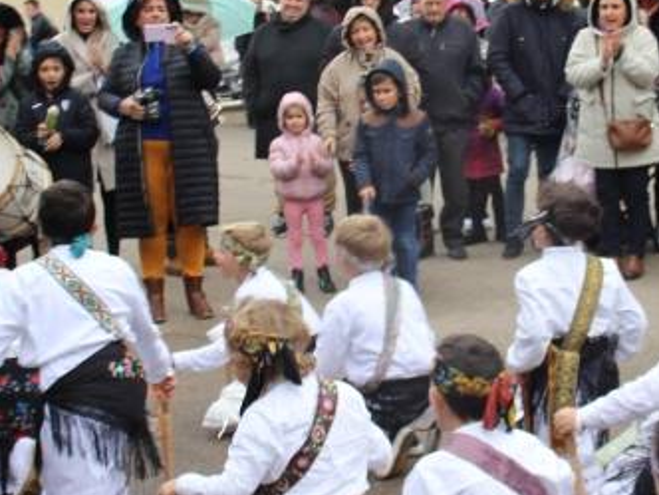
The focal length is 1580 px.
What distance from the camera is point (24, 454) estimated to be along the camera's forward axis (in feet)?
22.2

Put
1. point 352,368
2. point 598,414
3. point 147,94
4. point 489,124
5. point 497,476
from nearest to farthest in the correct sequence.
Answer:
point 497,476 → point 598,414 → point 352,368 → point 147,94 → point 489,124

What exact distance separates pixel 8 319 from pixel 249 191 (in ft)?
35.9

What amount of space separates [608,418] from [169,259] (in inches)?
246

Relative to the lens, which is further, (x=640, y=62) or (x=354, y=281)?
(x=640, y=62)

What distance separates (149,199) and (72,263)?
4.04 metres

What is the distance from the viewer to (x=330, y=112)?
1086 centimetres

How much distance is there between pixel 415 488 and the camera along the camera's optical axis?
4.37 m

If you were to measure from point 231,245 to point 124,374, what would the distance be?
50.8 inches

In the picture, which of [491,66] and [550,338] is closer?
[550,338]

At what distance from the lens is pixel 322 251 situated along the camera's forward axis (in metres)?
10.9

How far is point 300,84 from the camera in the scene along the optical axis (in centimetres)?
1161

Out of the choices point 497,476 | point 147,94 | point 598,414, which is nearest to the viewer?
point 497,476

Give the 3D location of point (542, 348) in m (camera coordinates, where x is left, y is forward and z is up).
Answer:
(-0.84, 6.22, -0.40)

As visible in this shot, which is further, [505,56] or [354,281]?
[505,56]

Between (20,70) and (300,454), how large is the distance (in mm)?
6332

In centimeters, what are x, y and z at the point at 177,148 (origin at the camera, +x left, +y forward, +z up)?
(92, 994, 61)

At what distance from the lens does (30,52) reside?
10.7 metres

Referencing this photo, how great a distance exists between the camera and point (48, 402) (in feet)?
19.2

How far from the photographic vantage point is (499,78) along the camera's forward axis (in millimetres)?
11509

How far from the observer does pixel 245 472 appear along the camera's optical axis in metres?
4.89

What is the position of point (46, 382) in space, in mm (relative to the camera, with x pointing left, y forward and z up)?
(1018, 5871, -493)

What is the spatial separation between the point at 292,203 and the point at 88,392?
4.93m
